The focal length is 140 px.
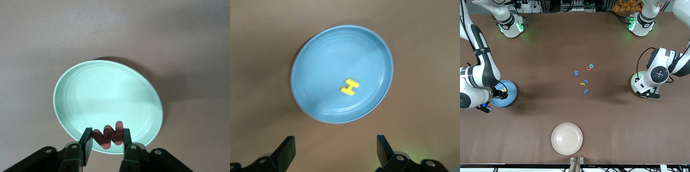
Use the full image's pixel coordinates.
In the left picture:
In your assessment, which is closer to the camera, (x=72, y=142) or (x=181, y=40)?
(x=72, y=142)

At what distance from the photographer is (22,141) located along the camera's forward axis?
1.239 feet

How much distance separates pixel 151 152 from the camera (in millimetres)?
110

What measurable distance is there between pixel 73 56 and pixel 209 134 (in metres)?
0.286

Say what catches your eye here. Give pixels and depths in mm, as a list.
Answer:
- green plate (104,96): 261 mm

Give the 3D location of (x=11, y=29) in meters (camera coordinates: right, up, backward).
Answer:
(-0.185, 0.102, -0.245)

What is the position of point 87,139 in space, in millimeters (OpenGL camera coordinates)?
(-28, -51, -136)

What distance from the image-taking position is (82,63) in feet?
0.705

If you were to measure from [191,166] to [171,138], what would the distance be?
0.294 ft

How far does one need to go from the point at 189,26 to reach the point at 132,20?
80 millimetres

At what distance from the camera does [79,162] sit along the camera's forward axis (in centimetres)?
9.0

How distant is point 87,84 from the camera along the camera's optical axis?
10.13 inches

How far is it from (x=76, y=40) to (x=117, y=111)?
0.488 ft

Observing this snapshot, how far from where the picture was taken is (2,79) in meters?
0.298

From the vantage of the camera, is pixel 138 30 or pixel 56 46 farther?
pixel 56 46

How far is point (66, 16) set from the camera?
0.217 metres

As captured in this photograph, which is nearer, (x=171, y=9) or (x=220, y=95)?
(x=171, y=9)

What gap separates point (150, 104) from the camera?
24.2 cm
